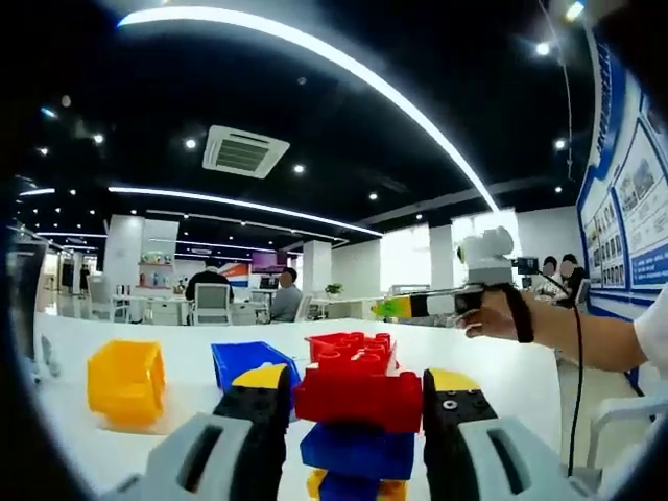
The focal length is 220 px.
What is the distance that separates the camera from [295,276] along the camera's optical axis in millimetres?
2823

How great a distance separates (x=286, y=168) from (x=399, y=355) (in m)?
3.275

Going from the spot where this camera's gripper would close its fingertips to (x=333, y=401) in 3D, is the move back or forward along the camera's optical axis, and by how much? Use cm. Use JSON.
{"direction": "back", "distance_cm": 4.0}

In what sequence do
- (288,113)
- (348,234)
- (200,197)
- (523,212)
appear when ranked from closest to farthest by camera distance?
(288,113) → (200,197) → (523,212) → (348,234)

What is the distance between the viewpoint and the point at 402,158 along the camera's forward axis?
2.946 metres

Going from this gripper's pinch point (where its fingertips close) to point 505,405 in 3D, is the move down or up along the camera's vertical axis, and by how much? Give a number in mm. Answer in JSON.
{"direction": "down", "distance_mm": 158}

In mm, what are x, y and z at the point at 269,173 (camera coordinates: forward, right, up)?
(3139, -1284, 1543)

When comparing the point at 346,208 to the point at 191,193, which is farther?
the point at 346,208

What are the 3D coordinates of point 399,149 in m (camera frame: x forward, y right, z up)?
(2.744, 0.702, 1.703)

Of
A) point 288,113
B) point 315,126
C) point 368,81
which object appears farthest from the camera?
point 315,126

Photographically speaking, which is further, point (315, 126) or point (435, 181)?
point (435, 181)

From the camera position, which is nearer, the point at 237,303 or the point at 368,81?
the point at 368,81

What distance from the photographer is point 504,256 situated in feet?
0.768

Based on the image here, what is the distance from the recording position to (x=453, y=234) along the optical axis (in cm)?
463.0

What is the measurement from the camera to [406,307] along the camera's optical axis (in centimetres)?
25.7

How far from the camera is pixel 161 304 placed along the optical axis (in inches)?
82.57

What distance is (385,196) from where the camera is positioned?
13.966 feet

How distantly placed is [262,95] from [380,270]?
4875 mm

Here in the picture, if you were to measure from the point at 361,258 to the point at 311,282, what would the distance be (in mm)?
1550

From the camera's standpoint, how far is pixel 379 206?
469.0cm

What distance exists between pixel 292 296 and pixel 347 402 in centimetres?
262.8

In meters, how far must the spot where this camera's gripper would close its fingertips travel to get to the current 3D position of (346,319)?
1.218

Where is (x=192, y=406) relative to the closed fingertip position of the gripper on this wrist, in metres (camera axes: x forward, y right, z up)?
(0.097, -0.236, -0.157)

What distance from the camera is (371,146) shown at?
8.776 feet

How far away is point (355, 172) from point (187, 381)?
3.578 metres

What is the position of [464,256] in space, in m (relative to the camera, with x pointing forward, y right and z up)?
(0.253, 0.146, 0.017)

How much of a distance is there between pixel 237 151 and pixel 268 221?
310.7 centimetres
